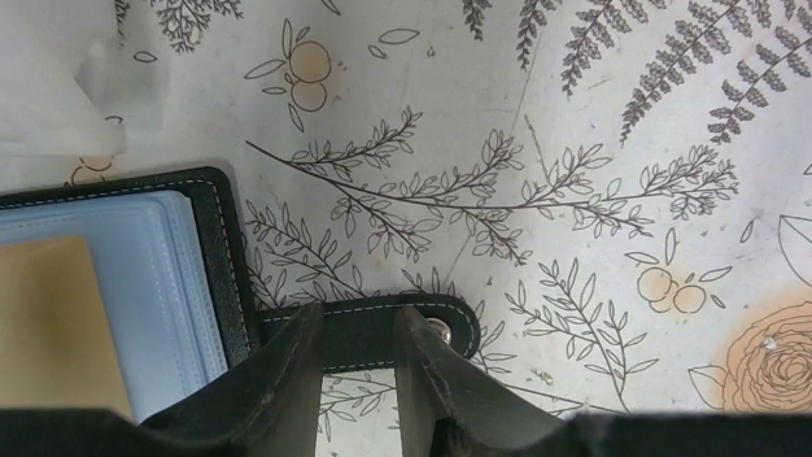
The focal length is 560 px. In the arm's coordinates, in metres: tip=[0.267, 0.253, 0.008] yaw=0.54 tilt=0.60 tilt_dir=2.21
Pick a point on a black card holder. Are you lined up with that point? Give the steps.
Black card holder: at (357, 329)
Where the gripper would land, going straight down: (358, 315)
Offset right in the picture ≈ -0.001 m
Offset up in the picture ≈ -0.003 m
Picture right, in the arm's axes = (cos(yaw), sin(yaw)) = (cos(0.54), sin(0.54)) = (0.858, 0.514)
Picture up, in the arm's axes = (-sin(yaw), cos(yaw)) = (-0.514, 0.858)
Move = offset right · picture right + offset up · picture up = -0.001 · (0.858, 0.514) + (-0.003) · (-0.514, 0.858) = (0.001, -0.003) m
New position = tip + move = (0.267, 0.253) + (0.001, -0.003) = (0.268, 0.250) m
Length of the move = √(0.001² + (-0.003)²) = 0.003 m
Lined up (within 0.02 m)? 0.003 < 0.02, so yes
